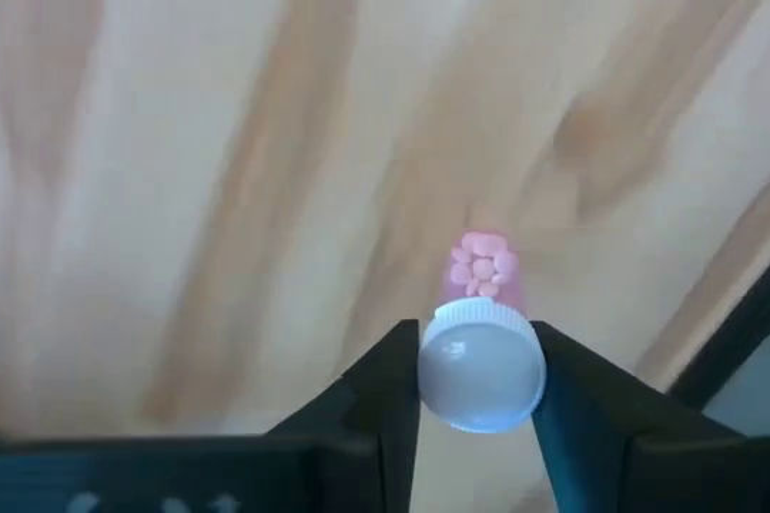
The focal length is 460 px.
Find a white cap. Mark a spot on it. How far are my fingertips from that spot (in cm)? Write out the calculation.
Where the fingertips would meet: at (474, 341), depth ≈ 11.0 cm
White cap: at (481, 374), depth ≈ 8.9 cm
Ahead = object depth - fingertip depth = 8.9 - 11.0 = -2.1 cm
Right of the fingertips ≈ -0.1 cm
Down from the fingertips ≈ 0.3 cm
Straight-line distance = √(ahead² + right² + down²) = √((-2.1)² + (-0.1)² + 0.3²) = 2.1 cm
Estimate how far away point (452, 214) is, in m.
0.159
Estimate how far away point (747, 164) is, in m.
0.157
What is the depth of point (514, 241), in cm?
16.4
